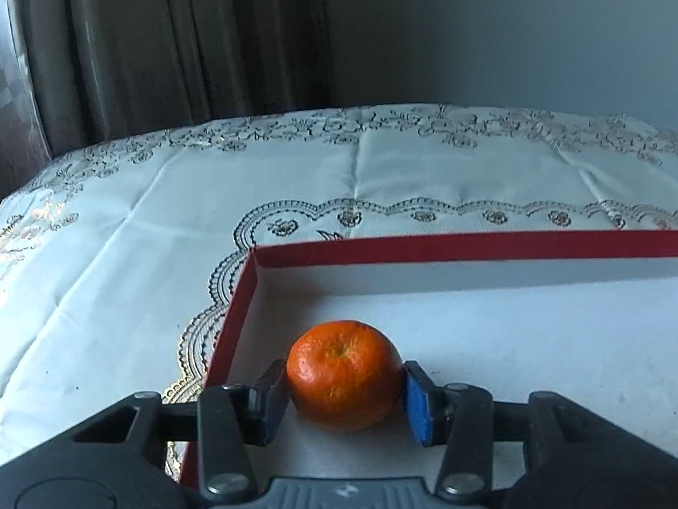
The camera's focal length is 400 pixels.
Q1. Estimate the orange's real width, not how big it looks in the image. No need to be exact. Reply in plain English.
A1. 41 mm

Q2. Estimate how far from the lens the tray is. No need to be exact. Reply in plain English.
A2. That's 187 mm.

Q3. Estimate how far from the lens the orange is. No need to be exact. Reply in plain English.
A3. 134 mm, roughly.

